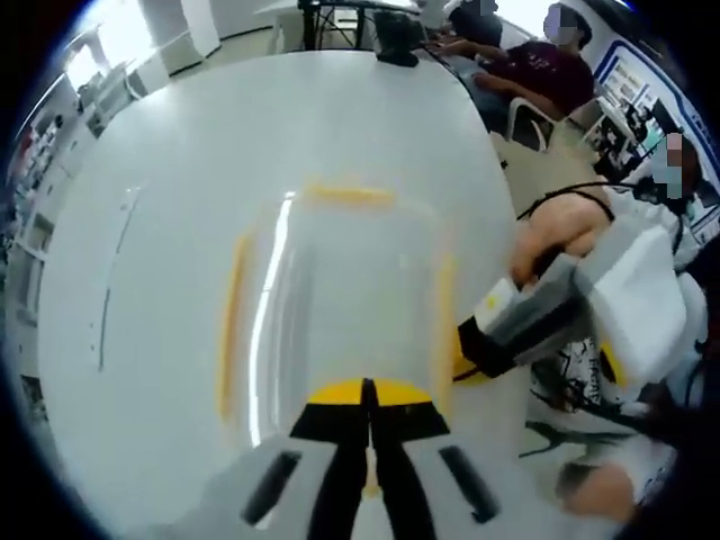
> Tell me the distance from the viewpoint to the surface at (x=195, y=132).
about 0.273 m
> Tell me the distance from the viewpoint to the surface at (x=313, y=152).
about 0.260 m
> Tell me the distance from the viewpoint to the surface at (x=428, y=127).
about 0.291 m
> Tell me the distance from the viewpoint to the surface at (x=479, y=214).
about 0.249 m
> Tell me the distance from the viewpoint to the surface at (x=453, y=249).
about 0.232 m
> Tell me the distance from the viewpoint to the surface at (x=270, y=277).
about 0.210 m
